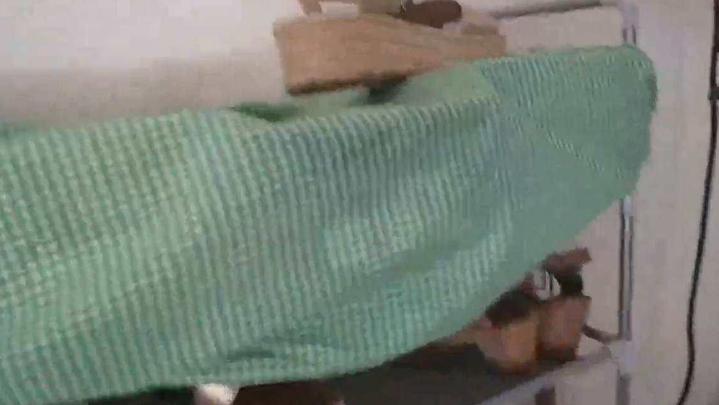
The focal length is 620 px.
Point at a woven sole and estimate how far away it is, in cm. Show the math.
Location: (325, 51)
Edge pixels: (387, 15), (394, 80)
Apparent span = √((394 − 387)² + (80 − 15)²) = 65 px
Actual span ≈ 5.0 cm
Depth = focal length × actual span ÷ apparent span = 620 × 5.0 ÷ 65 = 47.7 cm
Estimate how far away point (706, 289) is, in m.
1.270
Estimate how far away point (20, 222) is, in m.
0.291
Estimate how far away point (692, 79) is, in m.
1.094
